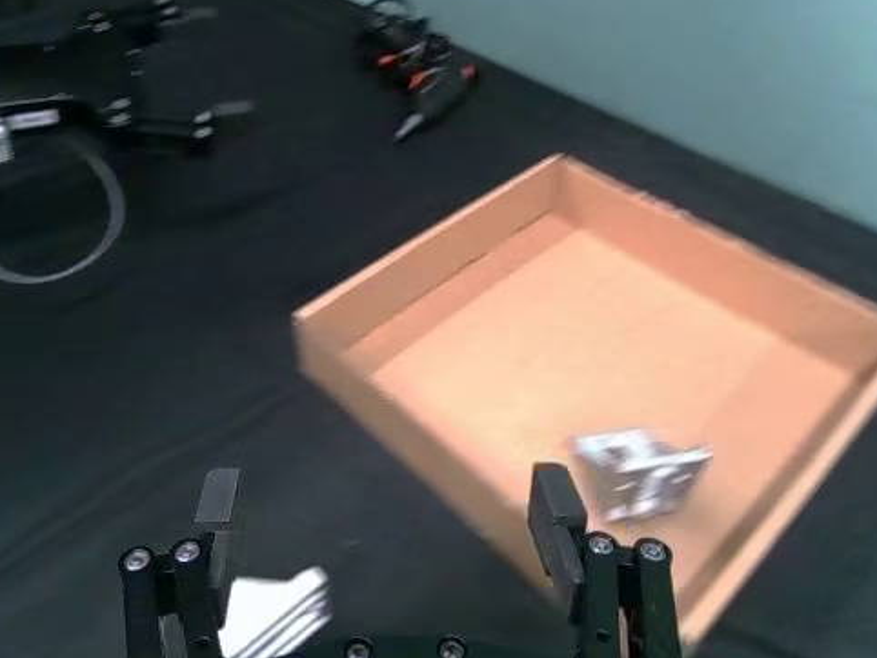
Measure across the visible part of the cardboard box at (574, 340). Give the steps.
Actual size ~ 20.1 cm
Edges: (430, 231), (798, 510)
Size in the image = sqrt((798 - 430)**2 + (510 - 231)**2) = 462 px
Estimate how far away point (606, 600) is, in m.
0.124
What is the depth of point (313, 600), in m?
0.248
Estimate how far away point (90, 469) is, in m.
0.322
